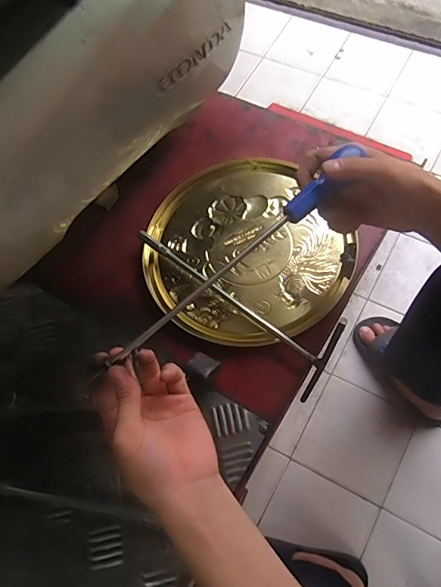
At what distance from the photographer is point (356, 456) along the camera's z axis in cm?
83.7

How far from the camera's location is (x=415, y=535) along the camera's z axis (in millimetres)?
760

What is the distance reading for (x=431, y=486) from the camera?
78.9cm

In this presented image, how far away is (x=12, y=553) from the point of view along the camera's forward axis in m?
0.452

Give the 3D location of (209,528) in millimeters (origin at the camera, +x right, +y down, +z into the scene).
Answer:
(-8, 177, 322)

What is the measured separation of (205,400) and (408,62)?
1.177m

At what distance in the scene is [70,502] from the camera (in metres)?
0.462

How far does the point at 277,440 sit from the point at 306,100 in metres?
0.898

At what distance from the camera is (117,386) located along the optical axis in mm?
341

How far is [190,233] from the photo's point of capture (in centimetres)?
57.1

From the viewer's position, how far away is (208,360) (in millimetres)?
471

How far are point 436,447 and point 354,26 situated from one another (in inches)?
47.32

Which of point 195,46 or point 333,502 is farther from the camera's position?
point 333,502

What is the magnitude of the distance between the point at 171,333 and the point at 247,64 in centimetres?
106.0

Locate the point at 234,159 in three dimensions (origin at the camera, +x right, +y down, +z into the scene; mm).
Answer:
(21, -182, 613)

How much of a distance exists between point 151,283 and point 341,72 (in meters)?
0.992

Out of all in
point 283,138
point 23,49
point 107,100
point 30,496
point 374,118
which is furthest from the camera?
point 374,118

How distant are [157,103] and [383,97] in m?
1.040

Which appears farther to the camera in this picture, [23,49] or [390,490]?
[390,490]

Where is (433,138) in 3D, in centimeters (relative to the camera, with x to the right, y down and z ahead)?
(54.7, -39.5, 110.5)

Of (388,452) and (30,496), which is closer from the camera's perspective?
(30,496)

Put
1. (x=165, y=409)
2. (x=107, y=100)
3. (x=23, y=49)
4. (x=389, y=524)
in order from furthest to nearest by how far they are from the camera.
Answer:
(x=389, y=524) → (x=165, y=409) → (x=107, y=100) → (x=23, y=49)

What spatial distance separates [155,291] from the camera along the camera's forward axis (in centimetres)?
54.9
